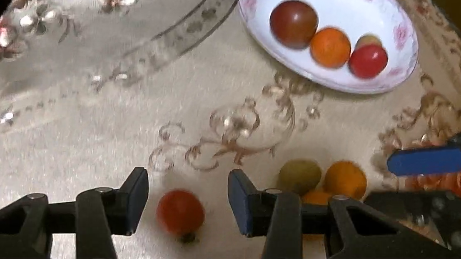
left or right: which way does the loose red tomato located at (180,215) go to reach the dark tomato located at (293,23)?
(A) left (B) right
(B)
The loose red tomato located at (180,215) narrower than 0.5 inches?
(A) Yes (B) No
(B)
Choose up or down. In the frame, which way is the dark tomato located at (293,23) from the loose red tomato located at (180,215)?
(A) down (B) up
(B)
